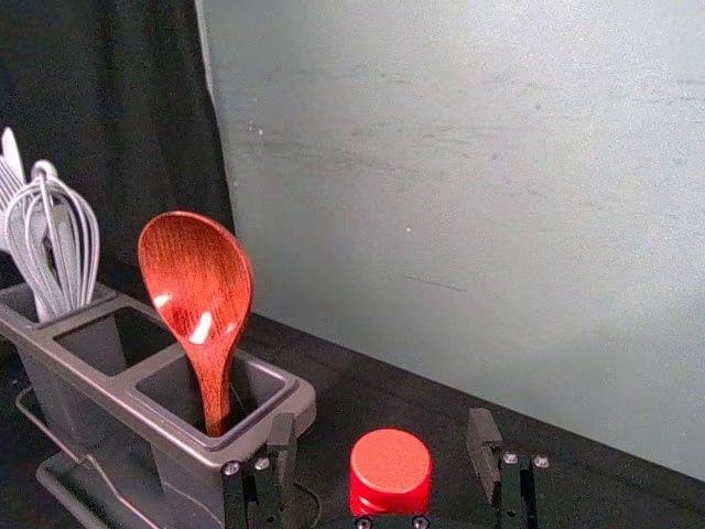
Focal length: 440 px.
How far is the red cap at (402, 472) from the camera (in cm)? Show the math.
Real span ≈ 2.9 cm
Edge pixels: (349, 472), (432, 472)
Span in pixels = 432 - 349 = 83 px
Depth = focal length * real span / span in pixels = 440 * 2.9 / 83 = 15.4 cm
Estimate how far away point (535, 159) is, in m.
0.598
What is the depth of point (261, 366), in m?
0.215
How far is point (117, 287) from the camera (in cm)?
65.0
